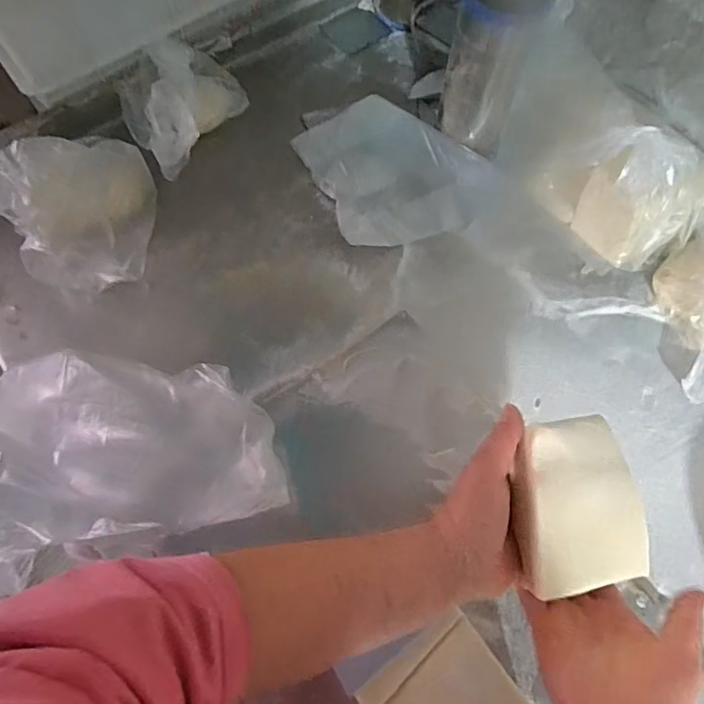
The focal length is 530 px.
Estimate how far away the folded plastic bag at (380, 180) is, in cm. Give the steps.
Opposite edges: (344, 239), (487, 160)
Physical size ~ 20.8 cm
Size in pixels = sqrt((487 - 344)**2 + (239 - 160)**2) = 163 px
Depth = focal length * physical size / size in pixels = 530 * 20.8 / 163 = 67.6 cm
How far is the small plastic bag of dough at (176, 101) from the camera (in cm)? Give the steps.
Opposite edges: (136, 143), (218, 63)
Physical size ~ 14.5 cm
Size in pixels = sqrt((218 - 136)**2 + (143 - 63)**2) = 115 px
Depth = focal length * physical size / size in pixels = 530 * 14.5 / 115 = 66.8 cm
